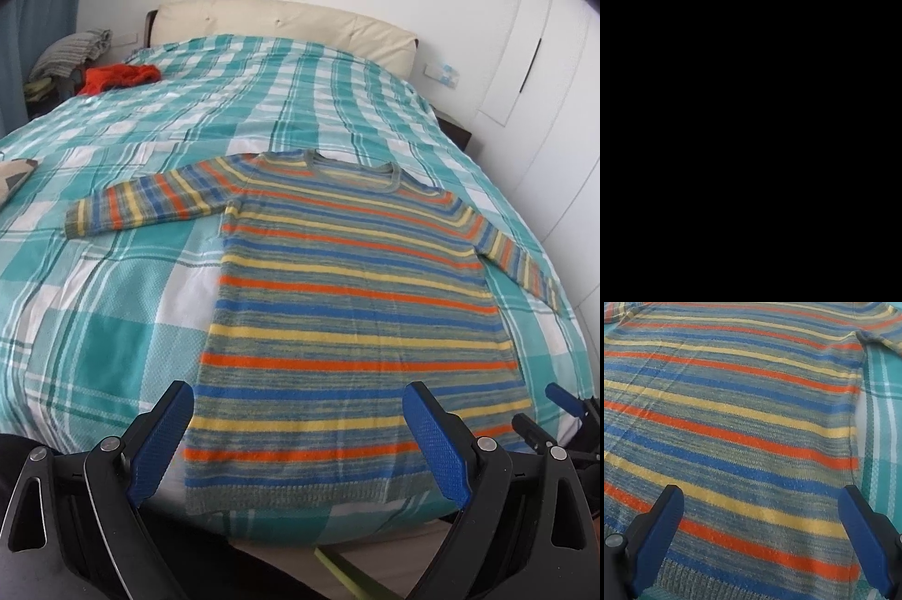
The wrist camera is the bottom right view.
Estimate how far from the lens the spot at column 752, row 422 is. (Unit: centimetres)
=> 19.7 centimetres
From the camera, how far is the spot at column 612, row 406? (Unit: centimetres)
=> 21.8 centimetres
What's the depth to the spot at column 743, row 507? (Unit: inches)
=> 6.3 inches
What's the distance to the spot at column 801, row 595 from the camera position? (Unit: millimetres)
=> 133 millimetres
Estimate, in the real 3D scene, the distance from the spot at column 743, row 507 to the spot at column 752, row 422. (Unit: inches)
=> 2.7 inches
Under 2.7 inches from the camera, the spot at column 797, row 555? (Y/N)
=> N
